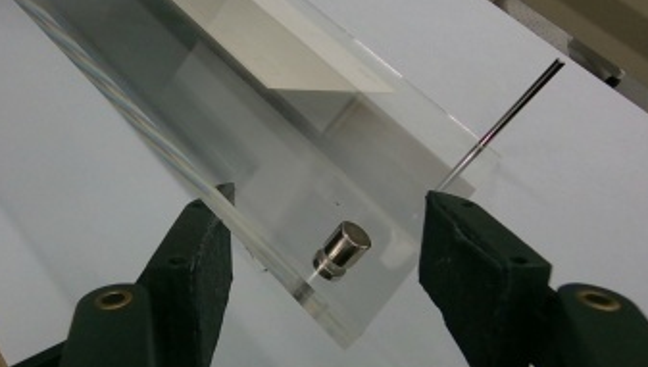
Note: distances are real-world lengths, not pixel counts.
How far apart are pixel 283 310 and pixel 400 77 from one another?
0.202 metres

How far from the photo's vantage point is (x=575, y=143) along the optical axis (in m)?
0.338

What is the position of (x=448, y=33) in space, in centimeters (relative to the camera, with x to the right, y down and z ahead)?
(10.9, -13.2, 38.1)

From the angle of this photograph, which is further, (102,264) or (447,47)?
(447,47)

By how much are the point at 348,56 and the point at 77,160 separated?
0.197 m

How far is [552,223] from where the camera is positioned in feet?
0.877

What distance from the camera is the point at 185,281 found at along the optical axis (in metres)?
0.066

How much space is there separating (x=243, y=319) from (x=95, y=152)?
4.14 inches

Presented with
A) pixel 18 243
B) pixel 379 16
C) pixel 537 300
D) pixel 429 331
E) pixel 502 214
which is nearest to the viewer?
pixel 537 300

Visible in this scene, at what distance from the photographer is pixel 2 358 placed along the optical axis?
0.446ft

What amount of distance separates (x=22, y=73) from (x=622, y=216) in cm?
37.6

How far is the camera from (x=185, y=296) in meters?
0.067

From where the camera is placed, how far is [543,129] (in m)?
0.334

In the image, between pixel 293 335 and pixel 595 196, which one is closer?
pixel 293 335

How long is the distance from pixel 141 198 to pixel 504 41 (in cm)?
36.6

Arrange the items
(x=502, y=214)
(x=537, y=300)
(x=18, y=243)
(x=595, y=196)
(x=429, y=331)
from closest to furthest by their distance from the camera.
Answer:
(x=537, y=300)
(x=18, y=243)
(x=429, y=331)
(x=502, y=214)
(x=595, y=196)

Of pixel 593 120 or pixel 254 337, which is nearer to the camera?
pixel 254 337

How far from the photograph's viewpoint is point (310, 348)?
6.58 inches

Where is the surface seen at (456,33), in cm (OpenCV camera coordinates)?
(11.7, -13.4, 38.6)

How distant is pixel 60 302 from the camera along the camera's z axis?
0.490 feet

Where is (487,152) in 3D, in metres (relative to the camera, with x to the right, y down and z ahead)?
(0.109, -0.020, 0.290)

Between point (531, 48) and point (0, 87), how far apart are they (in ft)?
1.401

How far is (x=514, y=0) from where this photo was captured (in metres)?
1.741
